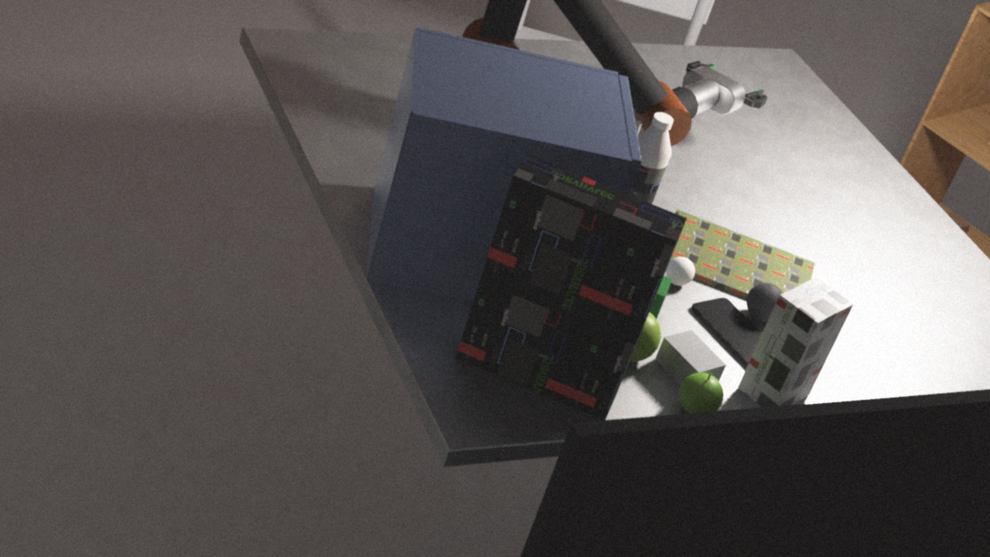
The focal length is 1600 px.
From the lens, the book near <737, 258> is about 8.1 feet away.
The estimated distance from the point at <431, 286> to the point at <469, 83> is 0.9 feet.
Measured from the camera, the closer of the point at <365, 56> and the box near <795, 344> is the box near <795, 344>.
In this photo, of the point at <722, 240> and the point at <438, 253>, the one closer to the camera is the point at <438, 253>.
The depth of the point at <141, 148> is 11.9 feet.
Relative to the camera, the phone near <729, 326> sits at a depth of 7.6 feet.
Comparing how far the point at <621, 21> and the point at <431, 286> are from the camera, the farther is the point at <621, 21>.
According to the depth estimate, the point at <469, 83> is 7.0 feet from the camera.
